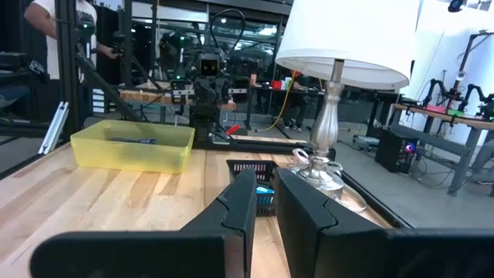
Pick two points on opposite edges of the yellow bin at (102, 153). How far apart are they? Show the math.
Real size ≈ 24.9 cm
Edges: (71, 141), (191, 150)
Size in pixels = √((191 − 71)² + (150 − 141)²) = 120 px
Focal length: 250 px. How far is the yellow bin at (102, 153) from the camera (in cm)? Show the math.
Distance from the camera = focal length × real size / size in pixels = 250 × 24.9 / 120 = 51.9 cm
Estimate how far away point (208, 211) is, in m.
0.07
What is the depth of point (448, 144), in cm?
278.5
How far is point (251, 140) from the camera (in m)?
0.84
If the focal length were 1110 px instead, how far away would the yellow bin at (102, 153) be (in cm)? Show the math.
Distance from the camera = focal length × real size / size in pixels = 1110 × 24.9 / 120 = 230.3 cm
